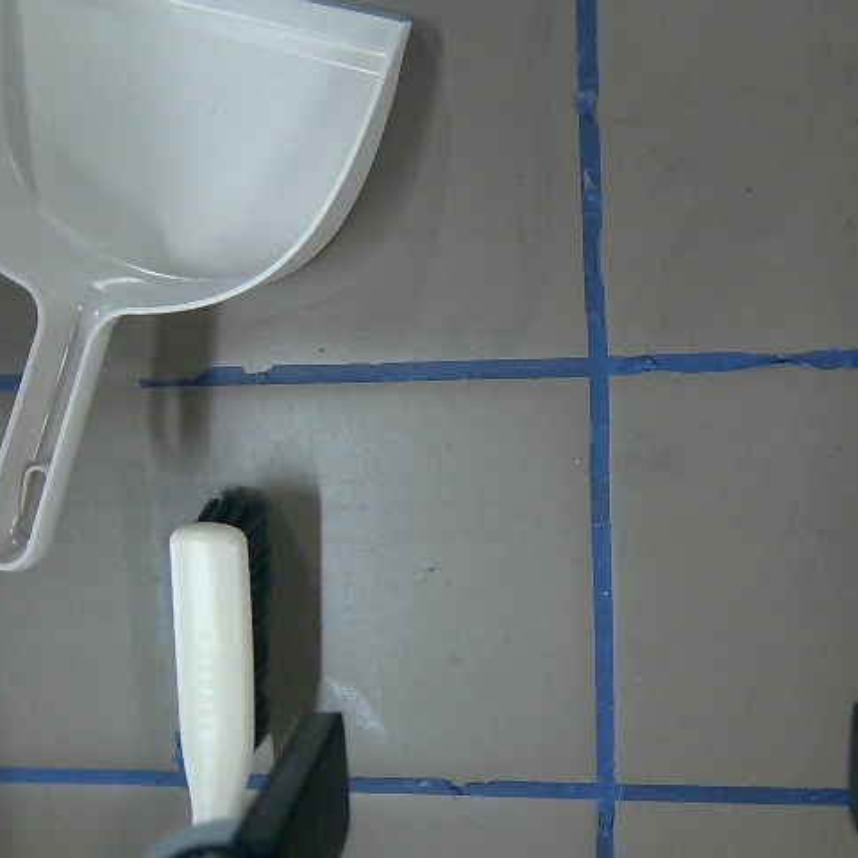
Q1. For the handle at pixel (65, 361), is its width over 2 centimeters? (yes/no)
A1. Yes.

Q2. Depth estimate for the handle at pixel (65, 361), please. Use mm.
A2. 386 millimeters.

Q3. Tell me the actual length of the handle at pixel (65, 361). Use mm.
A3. 124 millimeters.

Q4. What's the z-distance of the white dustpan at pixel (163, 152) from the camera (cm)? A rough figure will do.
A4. 43 centimeters.

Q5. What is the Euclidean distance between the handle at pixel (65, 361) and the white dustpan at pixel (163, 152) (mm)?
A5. 125 millimeters.

